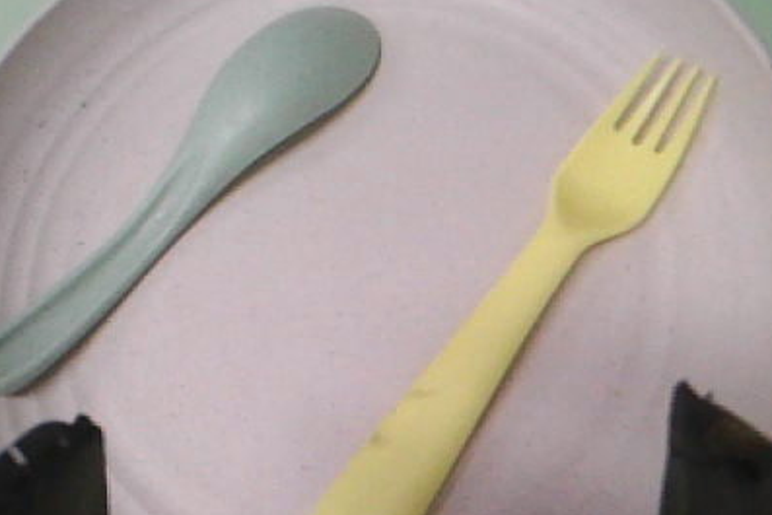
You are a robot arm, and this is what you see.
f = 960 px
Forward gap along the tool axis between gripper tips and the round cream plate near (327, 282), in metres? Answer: about 0.136 m
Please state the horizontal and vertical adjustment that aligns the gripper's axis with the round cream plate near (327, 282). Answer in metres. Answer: 0.013 m to the left and 0.034 m down
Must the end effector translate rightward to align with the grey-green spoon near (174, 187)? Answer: no
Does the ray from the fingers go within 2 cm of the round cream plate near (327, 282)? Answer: no
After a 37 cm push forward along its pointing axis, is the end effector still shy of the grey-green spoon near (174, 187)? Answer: no
